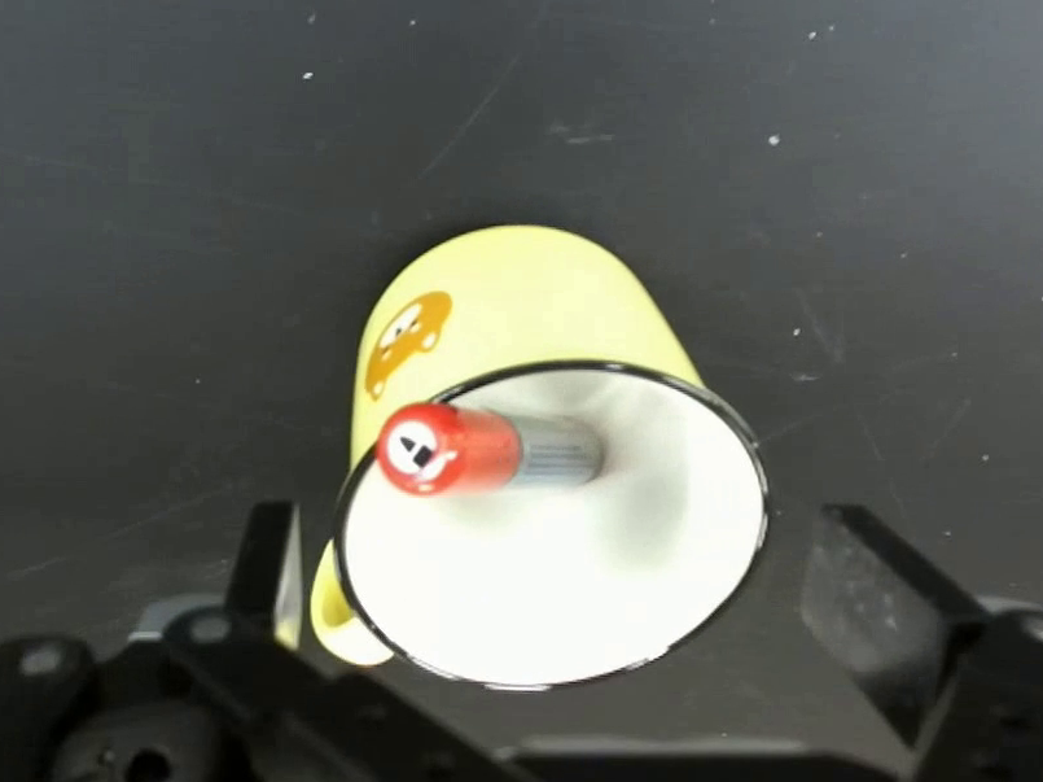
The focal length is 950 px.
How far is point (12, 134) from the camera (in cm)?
24.3
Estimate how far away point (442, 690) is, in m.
0.368
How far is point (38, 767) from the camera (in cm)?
9.1
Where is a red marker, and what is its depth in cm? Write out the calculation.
Pixel: (455, 449)
Edge pixels: (489, 411), (489, 489)
Apparent size = 489 − 411 = 78 px
Real size ≈ 1.5 cm
Distance from the camera = focal length × real size ÷ apparent size = 950 × 1.5 ÷ 78 = 18.3 cm
